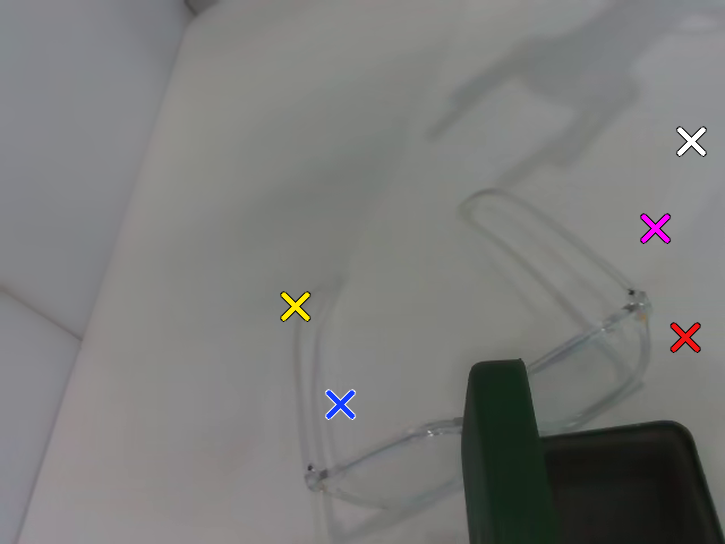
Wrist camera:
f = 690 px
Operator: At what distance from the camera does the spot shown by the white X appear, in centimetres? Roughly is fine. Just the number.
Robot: 32
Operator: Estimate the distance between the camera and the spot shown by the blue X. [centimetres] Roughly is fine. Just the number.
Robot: 34
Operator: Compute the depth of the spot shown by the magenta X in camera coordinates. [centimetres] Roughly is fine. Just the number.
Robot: 30
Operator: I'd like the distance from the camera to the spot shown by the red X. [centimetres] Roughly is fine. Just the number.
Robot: 27
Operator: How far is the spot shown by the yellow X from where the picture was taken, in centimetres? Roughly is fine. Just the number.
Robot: 39
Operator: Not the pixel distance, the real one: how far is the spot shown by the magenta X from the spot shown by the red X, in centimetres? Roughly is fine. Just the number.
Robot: 6
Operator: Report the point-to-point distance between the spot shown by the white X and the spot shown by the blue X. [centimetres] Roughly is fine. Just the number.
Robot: 20
